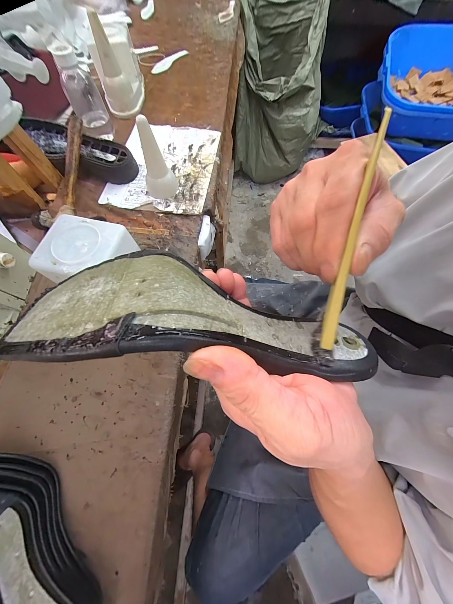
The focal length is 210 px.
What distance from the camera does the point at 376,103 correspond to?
1.073 metres

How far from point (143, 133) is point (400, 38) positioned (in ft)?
4.305

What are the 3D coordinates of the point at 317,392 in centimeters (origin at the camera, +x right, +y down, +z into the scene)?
(4.4, 4.4, 10.2)

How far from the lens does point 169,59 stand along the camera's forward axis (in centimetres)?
69.3

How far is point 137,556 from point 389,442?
0.338m

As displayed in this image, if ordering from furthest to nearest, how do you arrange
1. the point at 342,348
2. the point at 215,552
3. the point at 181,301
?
the point at 215,552, the point at 342,348, the point at 181,301

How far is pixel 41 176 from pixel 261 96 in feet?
3.377

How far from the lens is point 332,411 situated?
98mm

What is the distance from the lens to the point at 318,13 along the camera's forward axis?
844mm

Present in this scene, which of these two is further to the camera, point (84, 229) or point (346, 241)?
point (84, 229)

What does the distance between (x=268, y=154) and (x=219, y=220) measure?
0.946 m

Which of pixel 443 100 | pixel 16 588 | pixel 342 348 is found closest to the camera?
pixel 342 348

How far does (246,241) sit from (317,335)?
46.32 inches

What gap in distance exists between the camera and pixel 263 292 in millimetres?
553

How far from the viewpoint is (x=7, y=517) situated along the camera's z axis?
9.58 inches

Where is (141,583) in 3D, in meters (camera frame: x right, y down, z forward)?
(-0.104, 0.347, 0.260)

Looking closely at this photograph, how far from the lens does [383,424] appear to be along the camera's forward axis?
0.704 ft

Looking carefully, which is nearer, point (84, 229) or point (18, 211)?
point (84, 229)

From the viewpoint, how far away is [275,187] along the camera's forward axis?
139.6 centimetres

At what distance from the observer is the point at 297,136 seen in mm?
1116

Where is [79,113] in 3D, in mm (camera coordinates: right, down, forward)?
(-366, -472, 526)

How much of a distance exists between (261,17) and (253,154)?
48.4 centimetres

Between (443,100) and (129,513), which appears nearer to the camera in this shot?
(129,513)
